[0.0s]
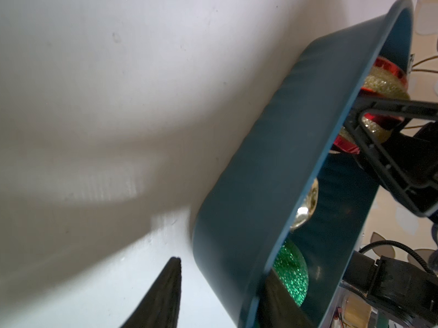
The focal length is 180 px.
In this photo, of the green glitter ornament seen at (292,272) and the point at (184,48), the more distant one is the green glitter ornament seen at (292,272).
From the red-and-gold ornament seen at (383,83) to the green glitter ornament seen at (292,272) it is 14.6 cm.
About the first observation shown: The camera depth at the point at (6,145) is 6.2 cm.
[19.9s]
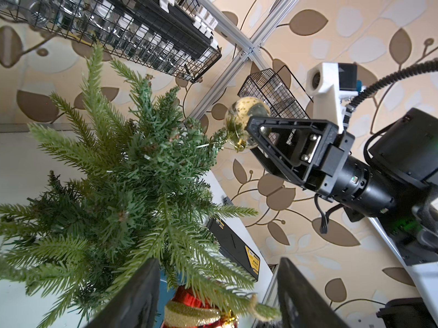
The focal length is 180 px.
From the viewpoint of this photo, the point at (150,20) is 25.6 cm away.
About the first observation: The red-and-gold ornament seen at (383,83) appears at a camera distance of 13.2 cm.
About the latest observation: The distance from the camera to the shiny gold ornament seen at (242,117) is 20.9 cm.
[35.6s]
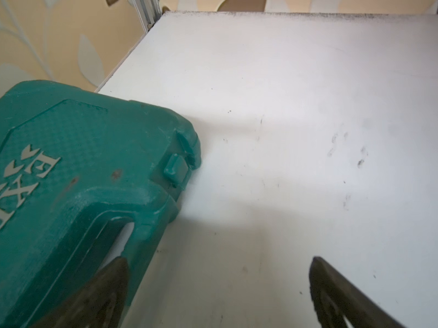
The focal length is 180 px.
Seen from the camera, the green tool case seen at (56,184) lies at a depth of 11.8 cm.
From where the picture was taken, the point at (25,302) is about 9.1 cm away.
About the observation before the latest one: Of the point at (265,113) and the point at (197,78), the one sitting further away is the point at (197,78).
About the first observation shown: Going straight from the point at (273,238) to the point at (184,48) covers 9.2 cm.
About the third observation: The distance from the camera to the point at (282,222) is 14.4 cm.
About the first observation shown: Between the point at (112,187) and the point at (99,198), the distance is 0.7 cm.
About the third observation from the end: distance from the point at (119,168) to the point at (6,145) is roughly 3.6 cm
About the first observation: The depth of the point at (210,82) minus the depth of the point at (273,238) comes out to 2.8 cm.
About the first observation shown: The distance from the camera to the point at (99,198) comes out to 8.7 cm.
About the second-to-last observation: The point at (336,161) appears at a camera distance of 19.5 cm.
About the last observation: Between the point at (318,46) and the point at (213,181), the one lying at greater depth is the point at (318,46).
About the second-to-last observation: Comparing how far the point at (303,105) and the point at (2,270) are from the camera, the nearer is the point at (2,270).
